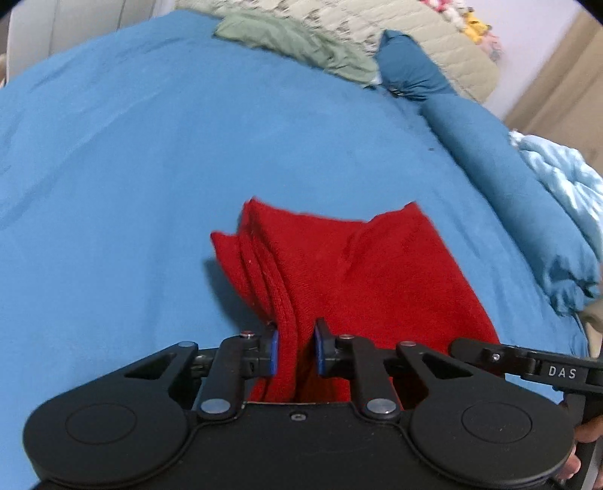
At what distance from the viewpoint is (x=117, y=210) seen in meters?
0.193

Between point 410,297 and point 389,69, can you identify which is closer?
point 410,297

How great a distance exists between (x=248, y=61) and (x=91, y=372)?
0.721 m

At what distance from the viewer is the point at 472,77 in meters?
1.109

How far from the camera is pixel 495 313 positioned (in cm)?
34.9

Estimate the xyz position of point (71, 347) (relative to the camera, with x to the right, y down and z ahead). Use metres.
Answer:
(-0.143, 0.053, 0.123)

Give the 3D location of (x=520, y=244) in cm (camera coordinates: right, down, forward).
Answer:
(55.7, -4.5, 55.1)

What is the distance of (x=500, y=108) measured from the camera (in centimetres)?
108.9

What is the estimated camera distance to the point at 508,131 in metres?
0.783

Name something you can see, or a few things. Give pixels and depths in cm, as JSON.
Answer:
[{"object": "green pillow", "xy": [298, 42], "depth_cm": 75.8}, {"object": "quilted headboard cushion", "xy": [433, 45], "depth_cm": 100.4}, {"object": "blue bedsheet", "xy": [132, 181], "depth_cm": 21.5}, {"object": "red knitted cloth", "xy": [362, 271], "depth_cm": 19.5}, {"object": "rolled blue duvet", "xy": [528, 211], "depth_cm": 52.9}]

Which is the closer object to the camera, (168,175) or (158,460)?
(158,460)

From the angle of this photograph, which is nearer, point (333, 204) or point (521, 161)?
point (333, 204)

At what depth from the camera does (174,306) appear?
0.174 meters

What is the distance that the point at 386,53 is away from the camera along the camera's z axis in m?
1.002

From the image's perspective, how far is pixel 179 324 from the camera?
0.169 meters

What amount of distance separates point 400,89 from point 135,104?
1179 mm

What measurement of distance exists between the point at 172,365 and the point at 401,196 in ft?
1.370

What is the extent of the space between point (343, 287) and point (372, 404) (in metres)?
0.127
